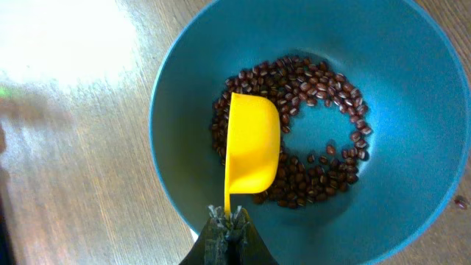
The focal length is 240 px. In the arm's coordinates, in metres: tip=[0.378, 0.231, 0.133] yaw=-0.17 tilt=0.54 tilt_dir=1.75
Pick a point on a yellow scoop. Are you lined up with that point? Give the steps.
Yellow scoop: at (252, 150)
Going straight down, the gripper lands at: (263, 179)
Gap right in the image ≈ 0.003 m
Gap up in the image ≈ 0.028 m
Image right, in the arm's axes = (cos(yaw), sin(yaw)) = (cos(-0.17), sin(-0.17)) = (0.986, -0.169)
Image up, in the arm's axes = (-sin(yaw), cos(yaw)) = (0.169, 0.986)
Move = gap right * image right + gap up * image up = 0.003 * (0.986, -0.169) + 0.028 * (0.169, 0.986) = (0.008, 0.027) m
New position = tip + move = (0.378, 0.231) + (0.008, 0.027) = (0.386, 0.258) m
Distance to move = sqrt(0.008^2 + 0.027^2) = 0.028 m
Lined up (within 0.02 m)? 0.028 >= 0.02, so no
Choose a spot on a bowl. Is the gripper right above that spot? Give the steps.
Bowl: at (381, 43)
Going straight down, the gripper lands at: (263, 179)
Gap right in the image ≈ 0.084 m
Gap up in the image ≈ 0.098 m
Image right, in the arm's axes = (cos(yaw), sin(yaw)) = (cos(-0.17), sin(-0.17)) = (0.986, -0.169)
Image up, in the arm's axes = (-sin(yaw), cos(yaw)) = (0.169, 0.986)
Move = gap right * image right + gap up * image up = 0.084 * (0.986, -0.169) + 0.098 * (0.169, 0.986) = (0.099, 0.082) m
New position = tip + move = (0.378, 0.231) + (0.099, 0.082) = (0.477, 0.313) m
Distance to move = sqrt(0.099^2 + 0.082^2) = 0.129 m
Lined up (within 0.02 m)? 0.129 >= 0.02, so no
